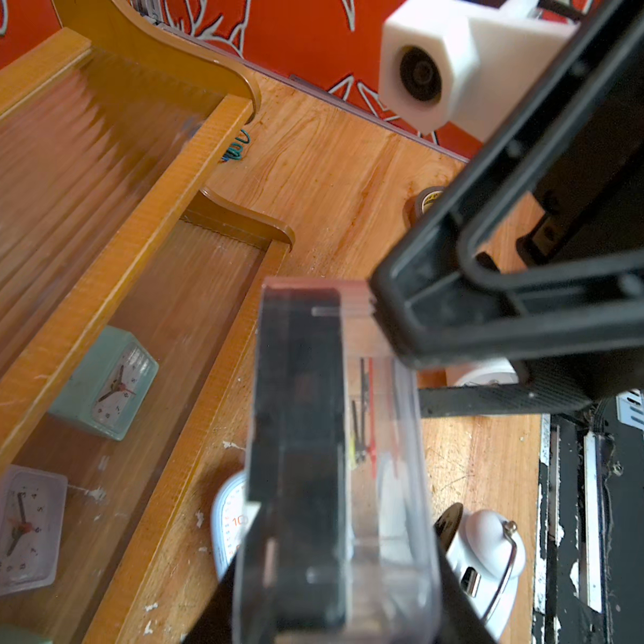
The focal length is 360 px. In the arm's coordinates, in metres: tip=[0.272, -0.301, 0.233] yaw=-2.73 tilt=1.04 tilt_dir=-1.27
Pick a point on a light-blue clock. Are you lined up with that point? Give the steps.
Light-blue clock: at (105, 390)
Where the gripper would land, going straight down: (283, 541)
Offset right in the picture ≈ -0.125 m
Offset up in the picture ≈ 0.078 m
Picture right, in the arm's axes = (cos(yaw), sin(yaw)) = (cos(-2.73), sin(-2.73)) = (-0.916, -0.400)
Picture up, in the arm's axes = (-sin(yaw), cos(yaw)) = (0.400, -0.916)
Move = offset right × picture right + offset up × picture up = -0.125 × (-0.916, -0.400) + 0.078 × (0.400, -0.916) = (0.146, -0.021) m
New position = tip + move = (0.272, -0.301) + (0.146, -0.021) = (0.418, -0.322) m
Length of the move = √(0.146² + (-0.021)²) = 0.148 m
Lined up (within 0.02 m)? 0.148 ≥ 0.02, so no
